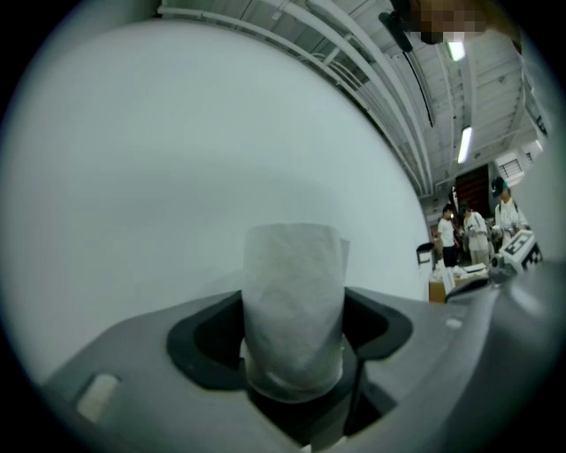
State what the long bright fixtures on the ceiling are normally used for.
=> They are normally used to light up the room.
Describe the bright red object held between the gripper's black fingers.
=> The object between the black fingers is white, not red.
So how much further back is pixel (401, 226) than pixel (352, 183), then? Use centimetres. Tell me briefly.
=> Roughly 25.3 cm.
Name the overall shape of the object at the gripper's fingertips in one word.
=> Cylindrical
Pixel (210, 131) from the roll located at (294, 305), distance? Use centimetres. Tell me briefly.
=> About 23.9 cm.
Which of pixel (210, 131) and the roll located at (294, 305) is at the greater distance from the camera? Tell me briefly.
=> Pixel (210, 131) is deeper.
What's the distance to pixel (240, 236) from the camera position? Use centimetres. Tell me briefly.
=> That's 15.2 cm.
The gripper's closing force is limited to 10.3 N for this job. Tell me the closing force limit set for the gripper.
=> 10.3 N
